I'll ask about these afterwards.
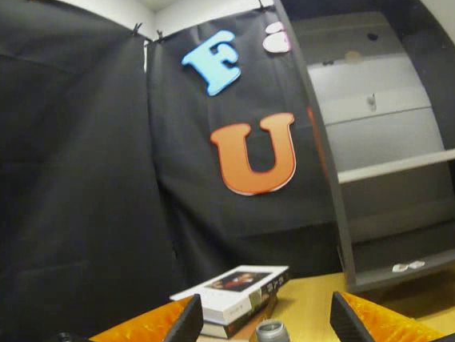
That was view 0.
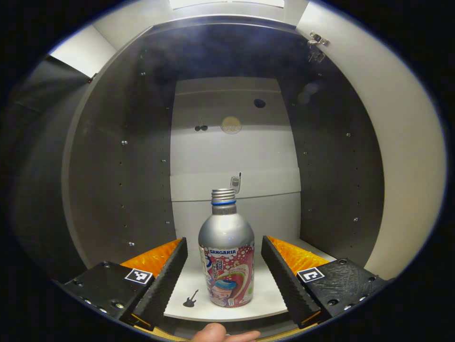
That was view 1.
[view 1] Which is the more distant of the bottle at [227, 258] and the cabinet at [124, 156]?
The cabinet

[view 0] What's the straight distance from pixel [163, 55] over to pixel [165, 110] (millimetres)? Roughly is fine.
~353 mm

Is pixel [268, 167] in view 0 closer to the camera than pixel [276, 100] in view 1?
No

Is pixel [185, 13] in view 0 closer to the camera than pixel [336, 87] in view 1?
No

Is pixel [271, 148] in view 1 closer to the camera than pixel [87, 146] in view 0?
Yes

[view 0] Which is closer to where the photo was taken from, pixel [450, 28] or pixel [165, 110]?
Pixel [450, 28]

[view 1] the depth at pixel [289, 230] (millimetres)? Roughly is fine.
~336 mm

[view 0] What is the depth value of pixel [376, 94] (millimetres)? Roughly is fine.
~567 mm

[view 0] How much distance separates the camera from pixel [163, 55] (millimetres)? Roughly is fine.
~1085 mm

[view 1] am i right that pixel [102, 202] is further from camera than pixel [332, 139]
No

